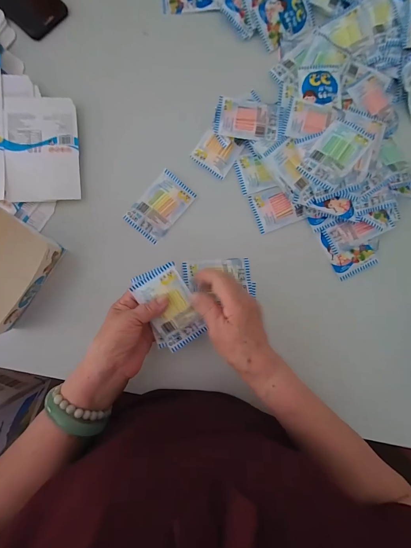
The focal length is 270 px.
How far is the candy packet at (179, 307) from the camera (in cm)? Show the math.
Edge pixels: (148, 271), (187, 344)
Real size ≈ 10.7 cm
Size in pixels = √((187 − 148)² + (344 − 271)²) = 83 px
Depth = focal length × real size ÷ size in pixels = 270 × 10.7 ÷ 83 = 34.8 cm
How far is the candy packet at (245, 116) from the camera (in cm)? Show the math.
Edge pixels: (214, 114), (276, 125)
Real size ≈ 9.8 cm
Size in pixels = √((276 − 214)² + (125 − 114)²) = 63 px
Depth = focal length × real size ÷ size in pixels = 270 × 9.8 ÷ 63 = 42.0 cm
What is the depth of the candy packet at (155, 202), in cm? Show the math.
Edge pixels: (182, 182), (138, 232)
Real size ≈ 10.3 cm
Size in pixels = √((182 − 138)² + (232 − 182)²) = 67 px
Depth = focal length × real size ÷ size in pixels = 270 × 10.3 ÷ 67 = 41.5 cm
